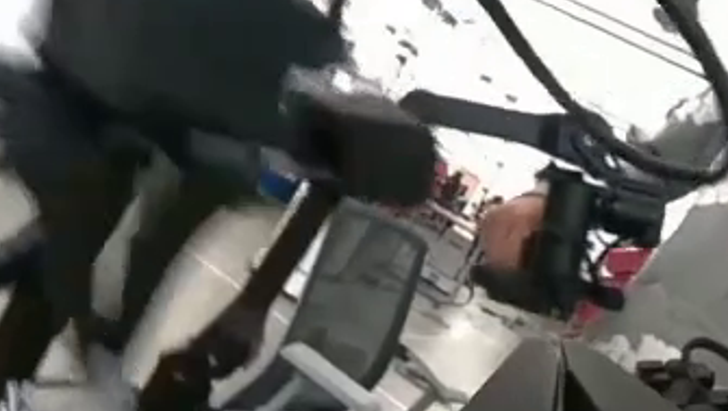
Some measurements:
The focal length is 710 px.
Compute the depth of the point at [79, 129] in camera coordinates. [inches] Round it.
It's 8 in away.
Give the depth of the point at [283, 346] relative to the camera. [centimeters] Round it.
164 cm.
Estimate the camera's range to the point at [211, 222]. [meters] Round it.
The point at [211, 222] sits about 0.23 m away.
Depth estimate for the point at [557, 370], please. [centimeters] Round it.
Roughly 9 cm.
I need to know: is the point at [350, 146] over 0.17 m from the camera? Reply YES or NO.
YES
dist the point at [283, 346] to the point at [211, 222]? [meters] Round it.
approx 1.45 m
